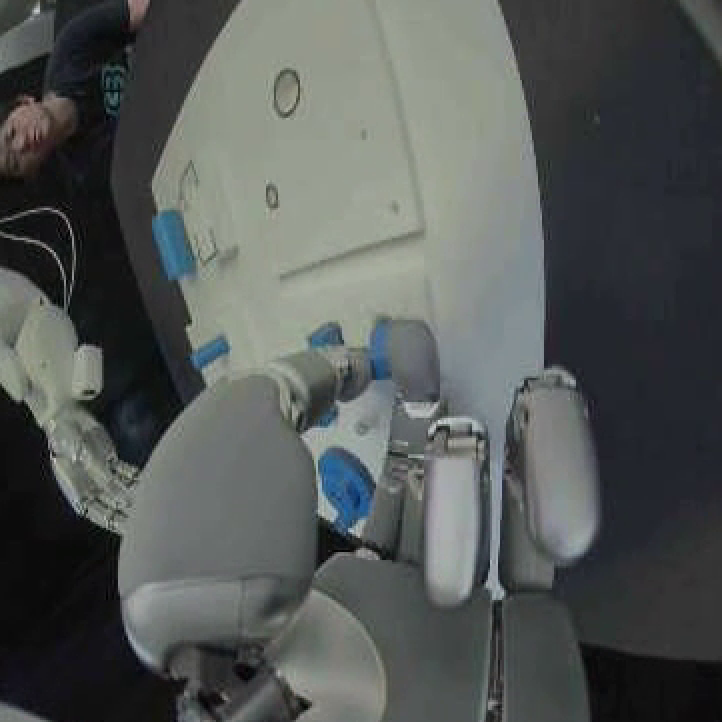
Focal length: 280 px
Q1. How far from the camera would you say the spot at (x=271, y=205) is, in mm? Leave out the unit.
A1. 158

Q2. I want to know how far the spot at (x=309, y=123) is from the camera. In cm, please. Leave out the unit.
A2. 12

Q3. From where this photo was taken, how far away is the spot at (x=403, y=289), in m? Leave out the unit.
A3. 0.14

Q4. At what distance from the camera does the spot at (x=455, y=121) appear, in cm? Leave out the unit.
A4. 9

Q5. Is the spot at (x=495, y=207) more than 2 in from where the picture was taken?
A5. yep

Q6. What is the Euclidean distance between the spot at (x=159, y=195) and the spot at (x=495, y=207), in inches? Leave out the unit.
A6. 14

